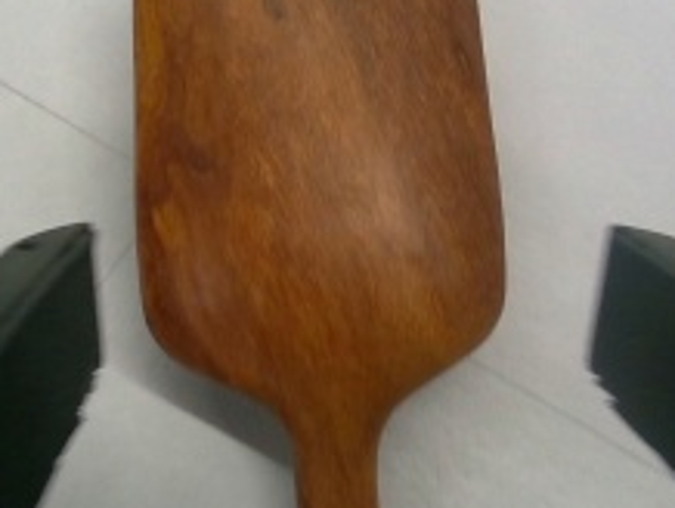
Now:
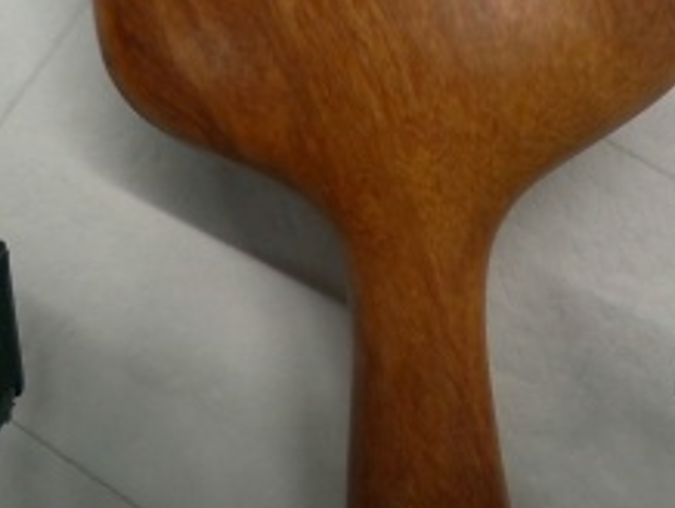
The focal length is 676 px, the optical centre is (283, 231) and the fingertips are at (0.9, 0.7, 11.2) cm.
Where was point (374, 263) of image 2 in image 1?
[309, 451]
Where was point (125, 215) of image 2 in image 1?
[144, 406]
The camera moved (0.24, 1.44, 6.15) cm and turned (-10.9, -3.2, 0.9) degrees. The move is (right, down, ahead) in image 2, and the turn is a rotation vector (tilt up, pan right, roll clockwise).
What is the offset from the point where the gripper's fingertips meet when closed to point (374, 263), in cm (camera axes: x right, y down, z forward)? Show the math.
In image 1: (309, 451)
Lens distortion: small
Without the rotation = (309, 451) rotated by (10.9, 3.2, -0.9) degrees = (348, 315)
Parallax in y = 315 − 263 = 52 px
Pixels from centre = 315 − 231 = 84 px
Depth = (focal length × move down − pixels from centre × move ahead) / parallax = (676 × 1.44 − 84 × 6.15) / 52 = (973.44 − 516.6) / 52 = 456.84 / 52 = 8.8 cm
Right of the camera = (x − centre x) × depth / focal length = (374 − 283) × 8.8 / 676 = 1.2 cm
Down from the camera = (y − centre y) × depth / focal length = (263 − 231) × 8.8 / 676 = 0.4 cm
Offset = (right, down, depth) − fingertips = (1.2, 0.4, 8.8) − (0.9, 0.7, 11.2) = (0.3, -0.3, -2.4) cm
Between the fingers? yes
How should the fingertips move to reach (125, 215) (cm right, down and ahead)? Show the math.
In image 1: (144, 406)
Lens distortion: small
Without the rotation = (144, 406) rotated by (10.9, 3.2, -0.9) degrees = (188, 274)
Parallax in x = 188 − 125 = 63 px
Pixels from centre = 188 − 283 = -95 px
Depth = (focal length × move right − pixels from centre × move ahead) / parallax = (676 × 0.24 − (-95) × 6.15) / 63 = (162.24 − (-584.25)) / 63 = 746.49 / 63 = 11.8 cm
Right of the camera = (x − centre x) × depth / focal length = (125 − 283) × 11.8 / 676 = -2.8 cm
Down from the camera = (y − centre y) × depth / focal length = (215 − 231) × 11.8 / 676 = -0.3 cm
Offset = (right, down, depth) − fingertips = (-2.8, -0.3, 11.8) − (0.9, 0.7, 11.2) = (-3.7, -1.0, 0.6) cm
Between the fingers? maybe
